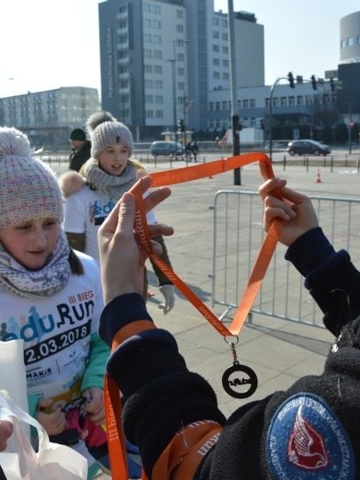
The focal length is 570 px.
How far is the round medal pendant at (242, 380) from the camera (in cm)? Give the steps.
Edges: (221, 381), (258, 381)
True size ≈ 9.6 cm
Size in the image = 258 − 221 = 37 px
Distance = focal length × true size ÷ size in the image = 570 × 9.6 ÷ 37 = 147.9 cm
